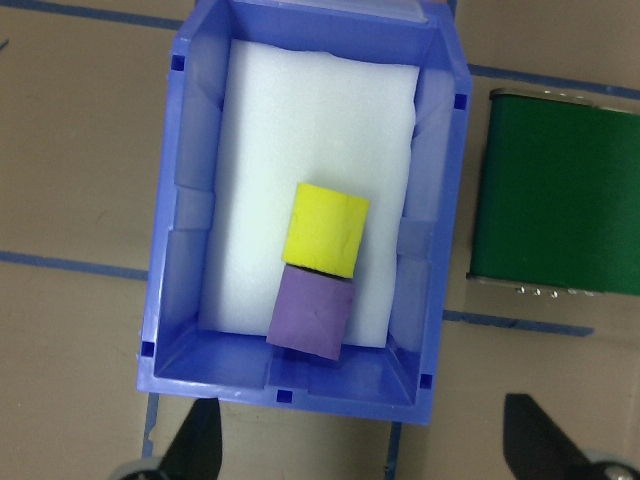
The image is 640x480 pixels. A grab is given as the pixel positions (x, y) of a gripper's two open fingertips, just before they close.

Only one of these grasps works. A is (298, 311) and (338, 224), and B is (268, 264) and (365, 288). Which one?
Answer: B

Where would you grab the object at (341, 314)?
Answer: [[270, 259], [365, 276]]

